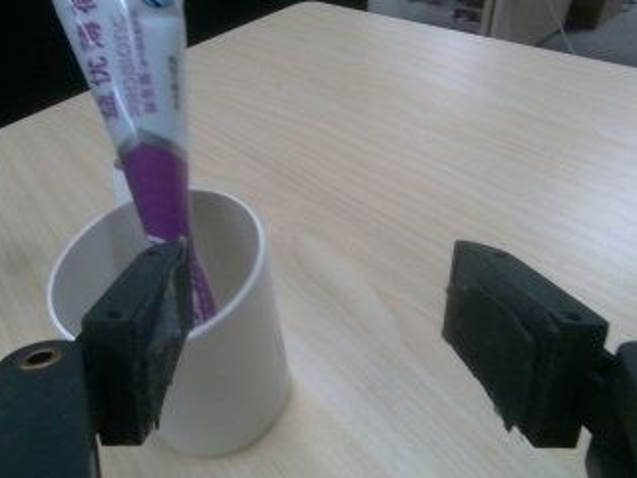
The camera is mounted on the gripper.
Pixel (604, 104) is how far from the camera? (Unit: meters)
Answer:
Maybe 0.367 meters.
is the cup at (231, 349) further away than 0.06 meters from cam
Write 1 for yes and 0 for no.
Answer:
1
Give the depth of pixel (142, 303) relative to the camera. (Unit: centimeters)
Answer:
It's roughly 6.9 centimeters from the lens.
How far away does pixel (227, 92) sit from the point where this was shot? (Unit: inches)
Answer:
Maybe 17.3 inches.
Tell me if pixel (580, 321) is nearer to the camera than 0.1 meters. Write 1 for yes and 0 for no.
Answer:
1
